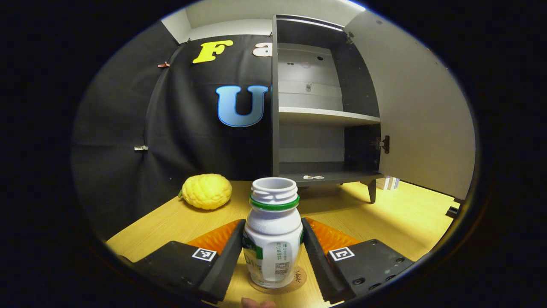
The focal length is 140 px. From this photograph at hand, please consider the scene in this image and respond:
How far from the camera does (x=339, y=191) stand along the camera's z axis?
51.5 centimetres

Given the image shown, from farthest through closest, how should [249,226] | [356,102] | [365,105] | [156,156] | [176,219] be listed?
1. [156,156]
2. [356,102]
3. [365,105]
4. [176,219]
5. [249,226]

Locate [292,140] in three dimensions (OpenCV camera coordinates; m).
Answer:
(0.087, -0.072, 0.578)

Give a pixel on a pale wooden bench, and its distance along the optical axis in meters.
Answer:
(171, 223), 0.271 meters

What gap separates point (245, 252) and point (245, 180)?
67.5cm

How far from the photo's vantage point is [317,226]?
110 millimetres

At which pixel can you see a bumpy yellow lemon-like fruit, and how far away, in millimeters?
(207, 191), 379 millimeters

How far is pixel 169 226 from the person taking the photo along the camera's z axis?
254mm

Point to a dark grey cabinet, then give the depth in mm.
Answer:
(299, 177), 365 mm

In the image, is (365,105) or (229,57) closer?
(365,105)

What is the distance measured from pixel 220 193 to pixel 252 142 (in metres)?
0.412

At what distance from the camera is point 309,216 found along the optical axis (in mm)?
355

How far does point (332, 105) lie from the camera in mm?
597

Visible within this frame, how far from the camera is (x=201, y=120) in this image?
69.9 centimetres

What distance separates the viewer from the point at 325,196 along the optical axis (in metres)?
0.484

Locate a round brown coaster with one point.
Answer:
[299,280]

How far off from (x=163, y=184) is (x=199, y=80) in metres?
0.809

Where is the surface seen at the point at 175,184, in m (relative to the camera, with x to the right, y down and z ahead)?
(-0.631, 0.214, 0.712)

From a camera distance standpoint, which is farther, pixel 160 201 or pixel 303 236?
pixel 160 201

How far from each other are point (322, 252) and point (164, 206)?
0.537 metres

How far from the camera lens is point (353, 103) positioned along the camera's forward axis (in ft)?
1.644
